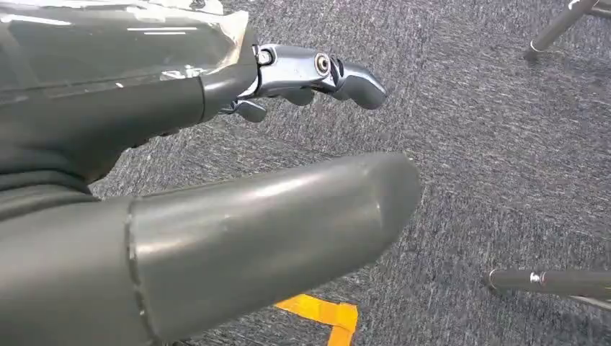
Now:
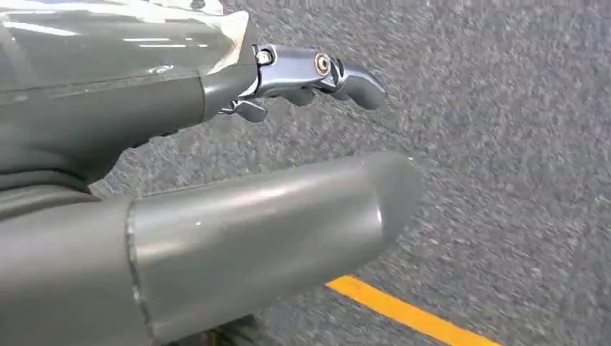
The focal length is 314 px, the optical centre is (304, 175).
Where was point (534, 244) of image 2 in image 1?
[499, 260]
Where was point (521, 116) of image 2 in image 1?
[468, 140]
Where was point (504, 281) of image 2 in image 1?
[476, 301]
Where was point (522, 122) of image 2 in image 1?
[470, 145]
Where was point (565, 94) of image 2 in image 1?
[503, 117]
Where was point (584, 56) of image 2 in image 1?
[514, 84]
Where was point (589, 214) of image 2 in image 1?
[543, 226]
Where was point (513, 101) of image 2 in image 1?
[459, 127]
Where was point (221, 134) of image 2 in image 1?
[183, 180]
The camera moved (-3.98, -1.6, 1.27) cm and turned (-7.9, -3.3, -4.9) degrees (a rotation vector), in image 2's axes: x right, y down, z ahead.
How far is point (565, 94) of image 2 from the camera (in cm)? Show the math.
Same point in image 1: (503, 117)
Lens distortion: small
With the camera's turn undone = (503, 117) rotated by (7.9, 3.3, 4.9) degrees = (543, 87)
Parallax in x = 543 - 565 = -22 px
Pixels from centre = 543 - 304 = 239 px
Depth = (focal length * move right - pixels from centre * move ahead) / parallax = (314 * (-3.98) - 239 * 1.27) / (-22) = (-1249.72 - 303.53) / (-22) = -1553.25 / (-22) = 70.6 cm
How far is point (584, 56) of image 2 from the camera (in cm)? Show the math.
Same point in image 1: (514, 84)
Lens distortion: small
With the camera's turn undone = (514, 84) rotated by (7.9, 3.3, 4.9) degrees = (562, 51)
Parallax in x = 562 - 584 = -22 px
Pixels from centre = 562 - 304 = 258 px
Depth = (focal length * move right - pixels from centre * move ahead) / parallax = (314 * (-3.98) - 258 * 1.27) / (-22) = (-1249.72 - 327.66) / (-22) = -1577.38 / (-22) = 71.7 cm
